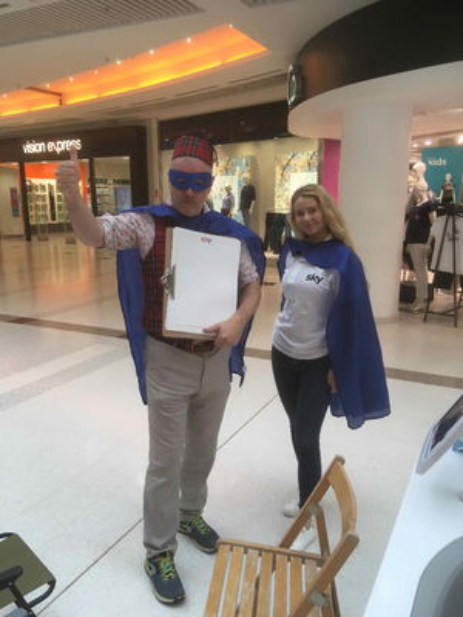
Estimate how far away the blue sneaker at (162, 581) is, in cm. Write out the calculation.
Edge pixels: (158, 552), (175, 606)
Physical size parallel to the image plane ~ 23.5 cm
Apparent size = sqrt((175 - 158)**2 + (606 - 552)**2) = 57 px
Focal length ~ 520 px
Depth = focal length * physical size / apparent size = 520 * 23.5 / 57 = 214.4 cm
